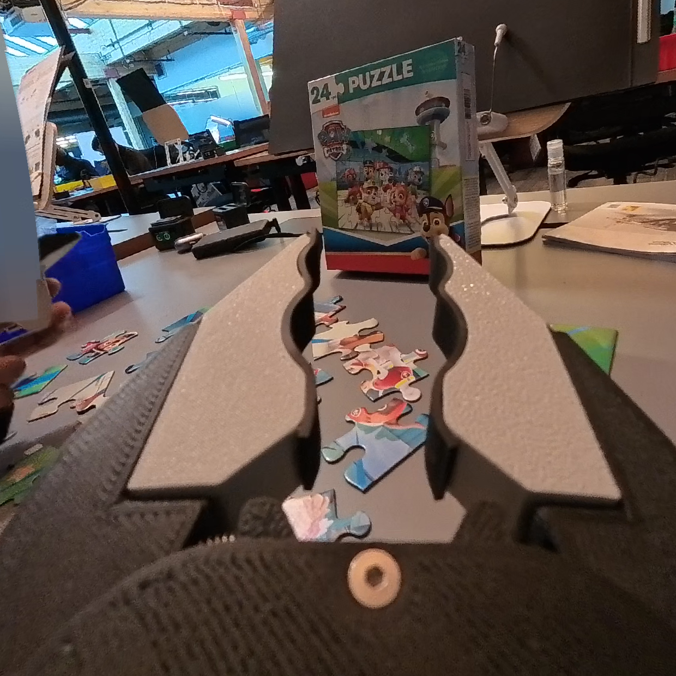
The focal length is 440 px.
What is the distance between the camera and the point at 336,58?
0.505m

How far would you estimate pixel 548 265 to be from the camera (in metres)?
0.396

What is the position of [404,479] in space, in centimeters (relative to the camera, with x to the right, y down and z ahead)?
(3.6, 6.8, 23.5)

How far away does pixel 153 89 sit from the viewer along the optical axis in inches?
103.12

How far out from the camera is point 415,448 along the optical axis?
0.250m

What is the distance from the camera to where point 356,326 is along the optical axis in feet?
1.292

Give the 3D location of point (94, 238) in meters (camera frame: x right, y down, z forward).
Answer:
(-0.336, -0.150, 0.636)

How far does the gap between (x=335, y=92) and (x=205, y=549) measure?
46.9 centimetres

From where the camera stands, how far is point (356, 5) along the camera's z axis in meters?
0.475

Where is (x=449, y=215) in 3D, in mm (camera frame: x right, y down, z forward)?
(108, -120, 393)

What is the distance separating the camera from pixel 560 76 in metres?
0.348

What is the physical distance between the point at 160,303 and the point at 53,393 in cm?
18.6

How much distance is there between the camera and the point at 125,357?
0.466 meters

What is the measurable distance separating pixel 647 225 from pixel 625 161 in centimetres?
171.8

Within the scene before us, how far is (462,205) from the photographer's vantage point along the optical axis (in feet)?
1.250
